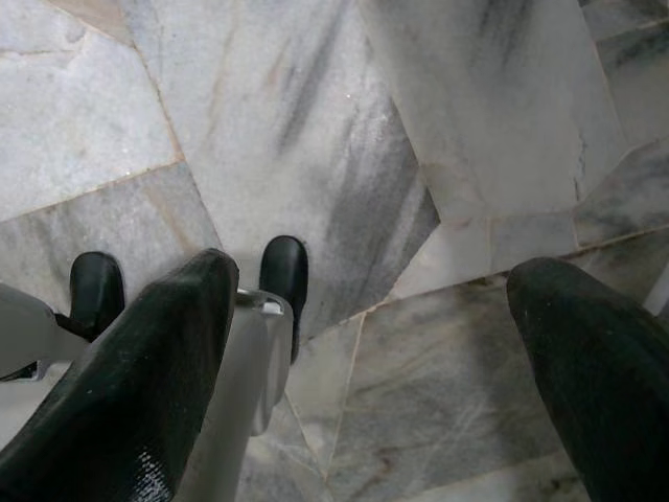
camera-to-point at column 387, row 284 distance: 0.642 m
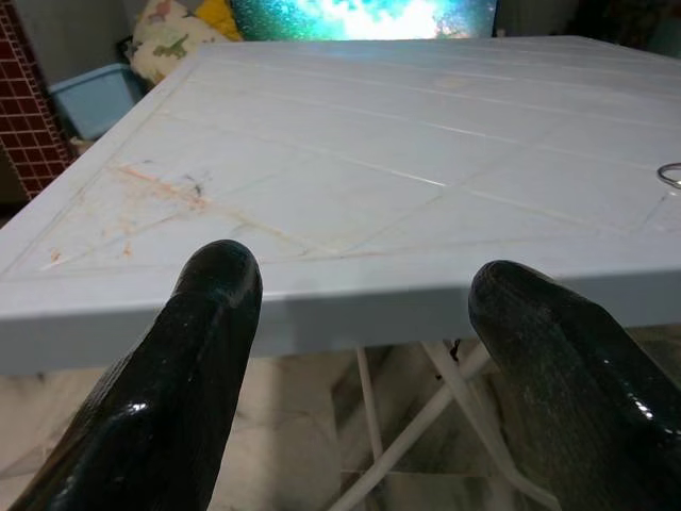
camera-to-point at column 475, row 39 distance: 0.861 m
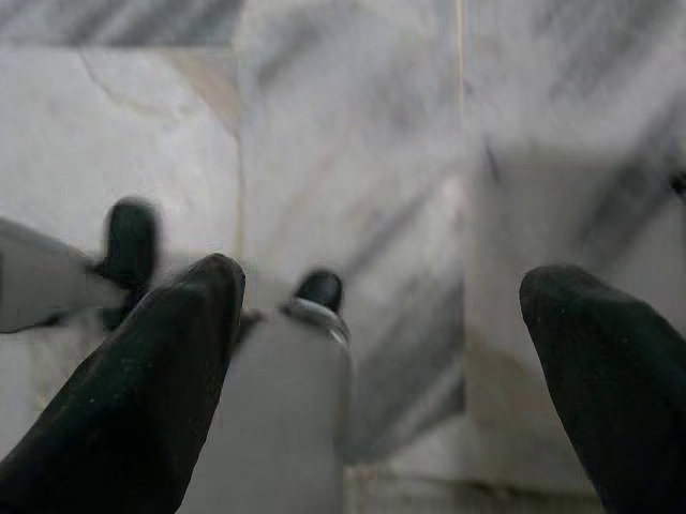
camera-to-point at column 298, row 223 distance: 0.612 m
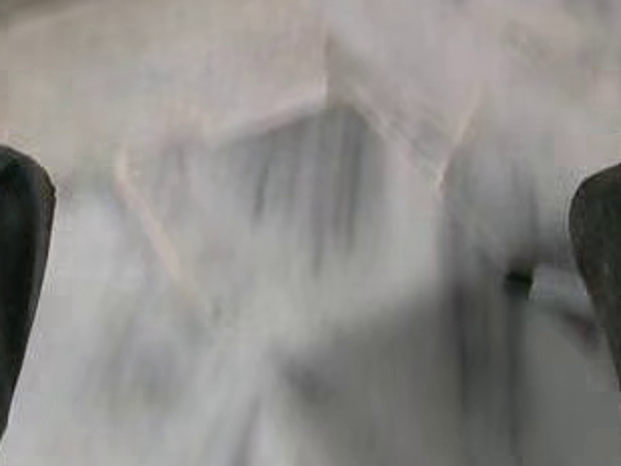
camera-to-point at column 185, row 117 distance: 0.995 m
